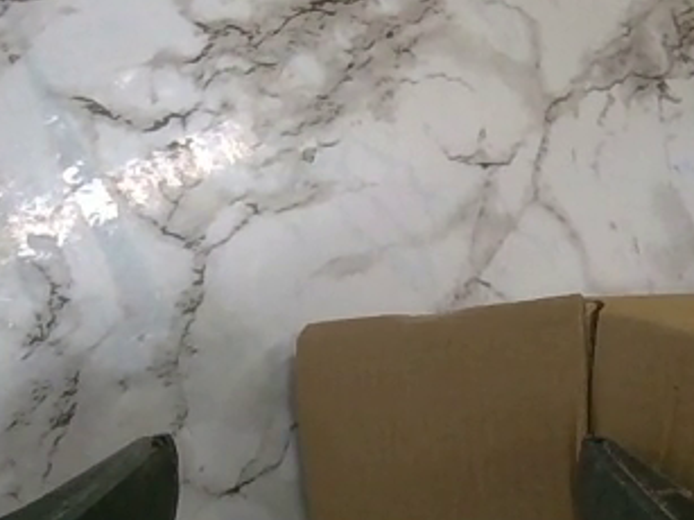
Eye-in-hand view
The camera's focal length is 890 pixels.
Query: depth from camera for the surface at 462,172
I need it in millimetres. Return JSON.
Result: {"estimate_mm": 277}
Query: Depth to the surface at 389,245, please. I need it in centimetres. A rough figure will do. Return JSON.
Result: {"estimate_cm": 26}
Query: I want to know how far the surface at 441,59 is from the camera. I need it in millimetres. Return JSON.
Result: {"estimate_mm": 282}
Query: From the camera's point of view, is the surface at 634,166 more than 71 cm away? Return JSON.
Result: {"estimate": false}
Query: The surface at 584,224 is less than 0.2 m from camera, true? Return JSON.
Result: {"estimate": false}
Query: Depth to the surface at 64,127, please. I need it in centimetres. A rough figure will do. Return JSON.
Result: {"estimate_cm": 21}
